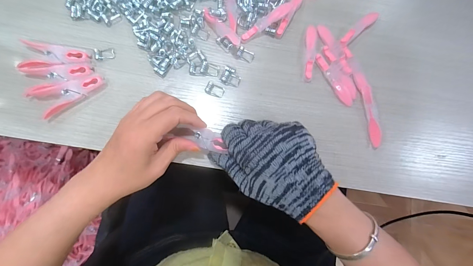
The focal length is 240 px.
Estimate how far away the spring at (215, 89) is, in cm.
30.7
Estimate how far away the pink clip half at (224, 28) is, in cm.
31.2
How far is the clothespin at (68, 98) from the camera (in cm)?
29.0
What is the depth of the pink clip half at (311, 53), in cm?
32.0
